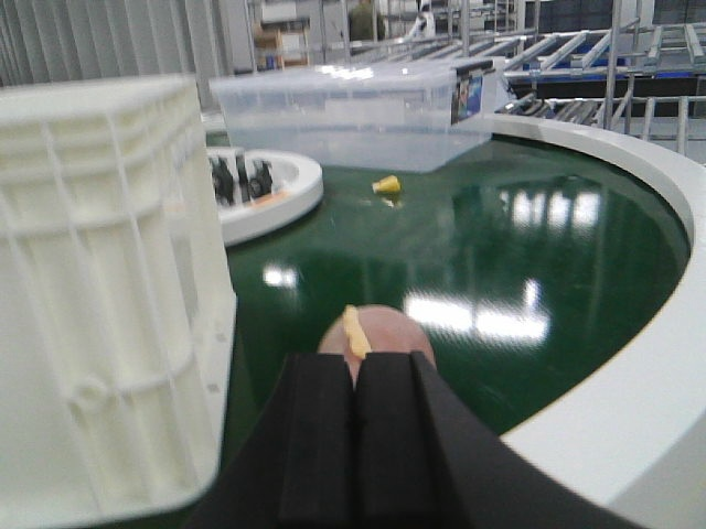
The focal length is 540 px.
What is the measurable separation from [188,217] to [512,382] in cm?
27.1

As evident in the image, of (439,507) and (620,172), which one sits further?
(620,172)

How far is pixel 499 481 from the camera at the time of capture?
0.244ft

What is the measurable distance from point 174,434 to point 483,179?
0.718m

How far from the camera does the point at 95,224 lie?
256 millimetres

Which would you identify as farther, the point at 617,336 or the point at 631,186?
the point at 631,186

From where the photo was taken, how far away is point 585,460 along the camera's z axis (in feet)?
0.854

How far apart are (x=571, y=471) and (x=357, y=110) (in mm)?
931

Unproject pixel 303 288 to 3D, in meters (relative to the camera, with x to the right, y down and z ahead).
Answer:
(-0.053, 0.042, 0.563)

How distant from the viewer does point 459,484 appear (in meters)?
0.073

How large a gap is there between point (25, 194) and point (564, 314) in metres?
0.399

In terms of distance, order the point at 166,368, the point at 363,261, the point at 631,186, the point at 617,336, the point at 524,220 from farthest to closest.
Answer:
the point at 631,186 → the point at 524,220 → the point at 363,261 → the point at 617,336 → the point at 166,368

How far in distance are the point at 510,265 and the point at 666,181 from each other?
30.8cm

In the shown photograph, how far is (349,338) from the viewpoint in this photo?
0.323 metres

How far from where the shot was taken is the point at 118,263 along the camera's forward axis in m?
0.274

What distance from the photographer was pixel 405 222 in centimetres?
74.4

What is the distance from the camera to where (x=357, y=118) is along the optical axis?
110.7 cm

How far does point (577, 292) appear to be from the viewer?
0.499m

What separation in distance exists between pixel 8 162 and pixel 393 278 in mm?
384

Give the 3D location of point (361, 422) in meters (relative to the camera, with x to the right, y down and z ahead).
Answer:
(0.001, 0.031, 0.096)

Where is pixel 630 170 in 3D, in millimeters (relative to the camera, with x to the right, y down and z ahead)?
(426, -120, 855)

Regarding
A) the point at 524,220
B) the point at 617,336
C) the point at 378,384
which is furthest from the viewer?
the point at 524,220
